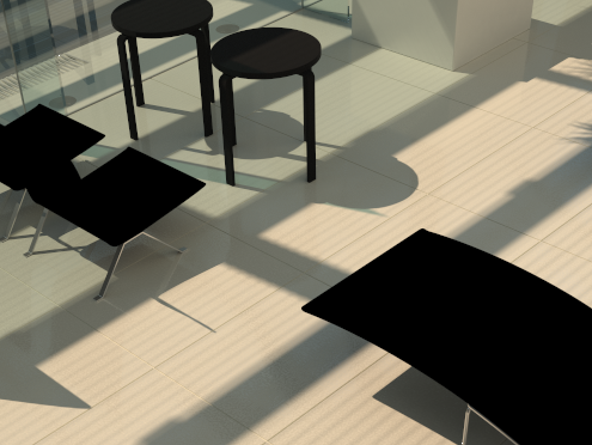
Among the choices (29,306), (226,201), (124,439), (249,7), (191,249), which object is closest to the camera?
(124,439)

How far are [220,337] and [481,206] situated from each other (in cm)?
197

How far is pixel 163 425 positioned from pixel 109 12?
150 inches

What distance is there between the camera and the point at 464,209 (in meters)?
6.54

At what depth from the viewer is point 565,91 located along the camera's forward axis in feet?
25.7

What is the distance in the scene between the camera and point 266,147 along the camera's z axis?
23.9 feet

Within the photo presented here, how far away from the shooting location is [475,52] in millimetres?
8324

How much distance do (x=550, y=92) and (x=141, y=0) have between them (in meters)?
2.94

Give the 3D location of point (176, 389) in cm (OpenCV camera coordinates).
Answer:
(-60, 83, 518)

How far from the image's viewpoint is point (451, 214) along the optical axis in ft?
21.3

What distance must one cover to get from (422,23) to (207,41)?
5.47 ft

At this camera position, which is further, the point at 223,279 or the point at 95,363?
the point at 223,279

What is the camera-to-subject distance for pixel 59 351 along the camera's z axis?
17.9 feet

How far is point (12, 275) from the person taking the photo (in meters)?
6.09

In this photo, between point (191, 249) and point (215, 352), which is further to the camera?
point (191, 249)

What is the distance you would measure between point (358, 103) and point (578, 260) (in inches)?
92.5

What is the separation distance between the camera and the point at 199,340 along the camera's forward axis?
18.1 feet

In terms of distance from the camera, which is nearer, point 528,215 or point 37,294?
point 37,294

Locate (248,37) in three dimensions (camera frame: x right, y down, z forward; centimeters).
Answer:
(-31, -113, 687)

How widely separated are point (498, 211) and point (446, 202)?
1.04ft

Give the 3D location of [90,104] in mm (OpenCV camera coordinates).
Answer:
(-1523, -850, 7936)

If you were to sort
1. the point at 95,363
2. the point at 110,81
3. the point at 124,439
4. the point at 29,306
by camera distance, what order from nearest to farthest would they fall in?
the point at 124,439
the point at 95,363
the point at 29,306
the point at 110,81

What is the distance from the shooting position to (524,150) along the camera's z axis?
714 cm
